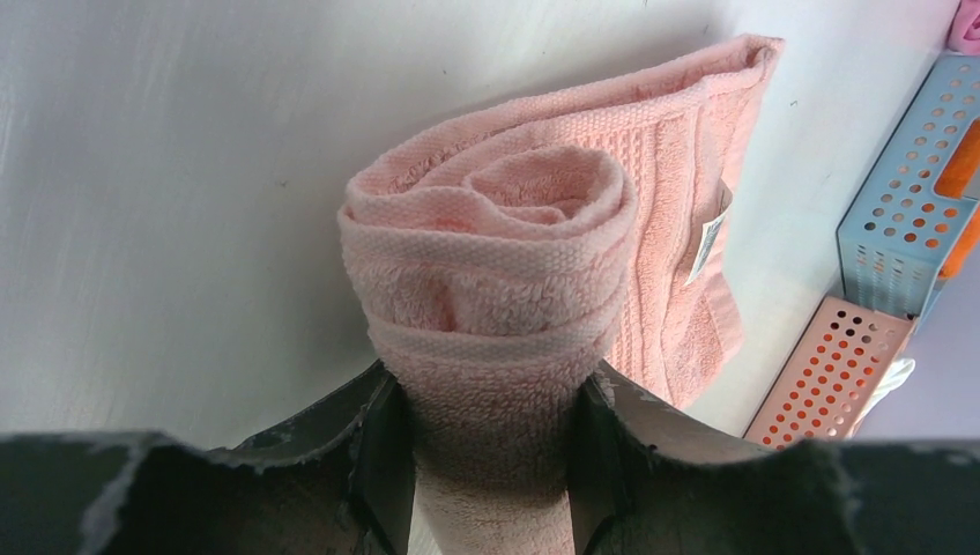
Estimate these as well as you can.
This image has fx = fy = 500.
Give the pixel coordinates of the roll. [497, 266]
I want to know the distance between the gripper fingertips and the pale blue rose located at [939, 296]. No pale blue rose in view.
